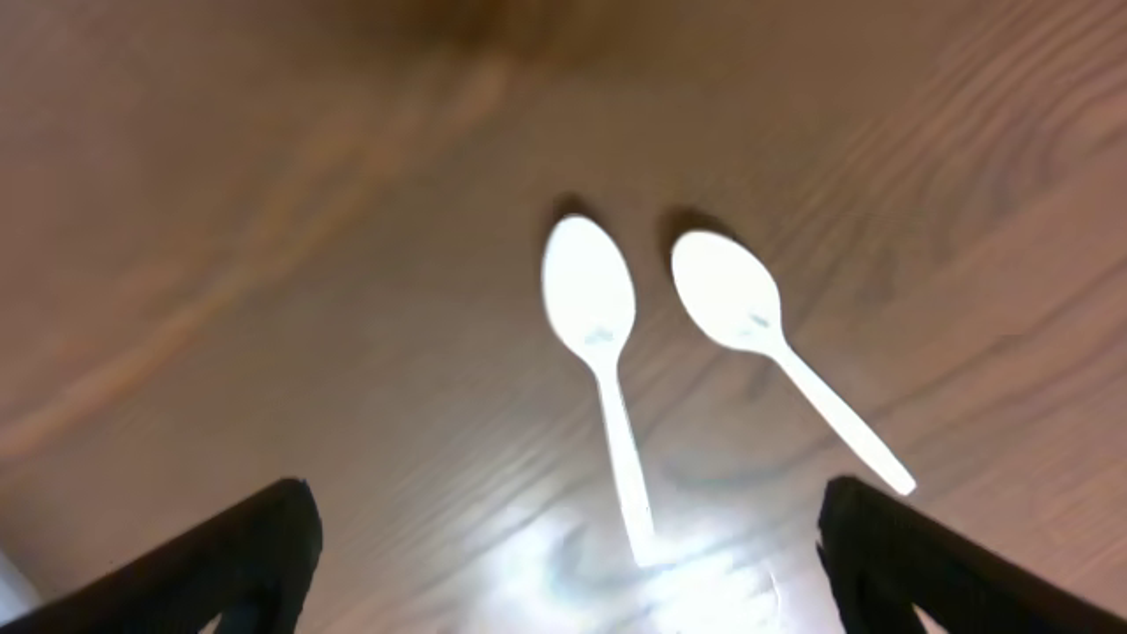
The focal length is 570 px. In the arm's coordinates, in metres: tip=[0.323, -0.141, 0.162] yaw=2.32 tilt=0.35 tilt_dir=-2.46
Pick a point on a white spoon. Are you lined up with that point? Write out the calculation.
White spoon: at (726, 282)
Spot straight below the gripper: (551, 359)
Error right in the picture ≈ 0.077 m
Error up in the picture ≈ 0.036 m
Picture right, in the arm's axes = (cos(yaw), sin(yaw)) = (cos(2.32), sin(2.32)) = (-0.681, 0.732)
Picture up, in the arm's axes = (-sin(yaw), cos(yaw)) = (-0.732, -0.681)
Move = error right × picture right + error up × picture up = 0.077 × (-0.681, 0.732) + 0.036 × (-0.732, -0.681) = (-0.079, 0.032) m
New position = tip + move = (0.323, -0.141) + (-0.079, 0.032) = (0.244, -0.109) m
Length of the move = √((-0.079)² + 0.032²) = 0.085 m
Lined up (within 0.02 m)? 0.085 ≥ 0.02, so no
